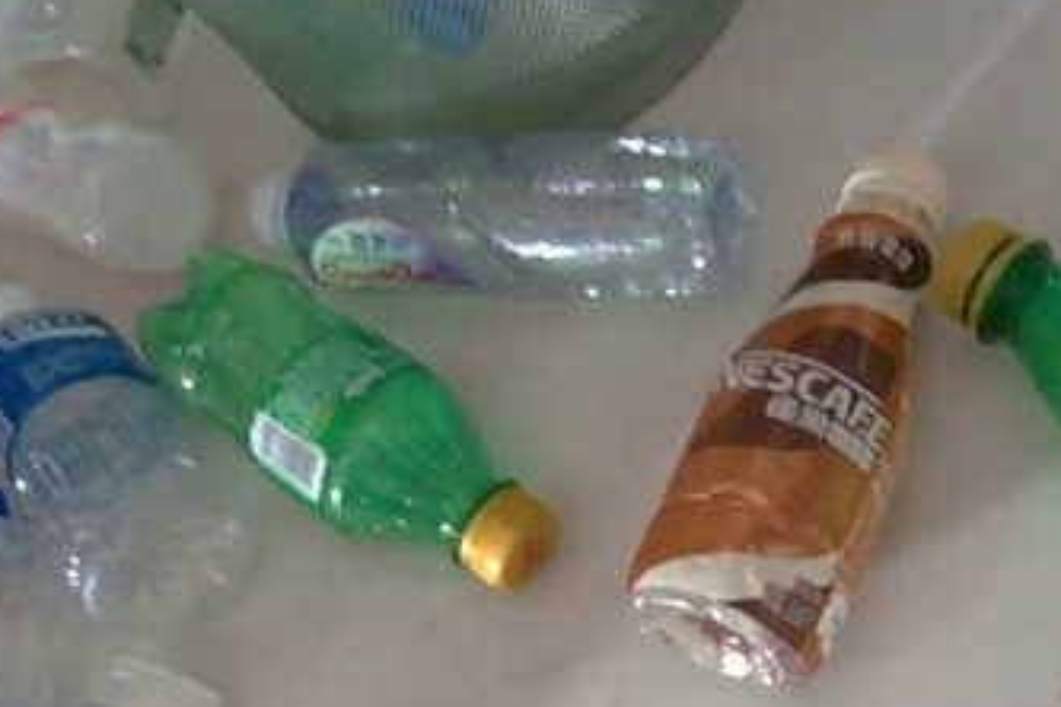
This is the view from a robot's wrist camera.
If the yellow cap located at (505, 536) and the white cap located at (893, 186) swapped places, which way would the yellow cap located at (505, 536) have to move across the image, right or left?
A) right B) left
A
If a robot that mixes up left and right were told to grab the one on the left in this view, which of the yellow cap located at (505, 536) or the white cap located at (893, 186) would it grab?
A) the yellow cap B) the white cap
B
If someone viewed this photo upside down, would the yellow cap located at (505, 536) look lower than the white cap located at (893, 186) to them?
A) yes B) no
B
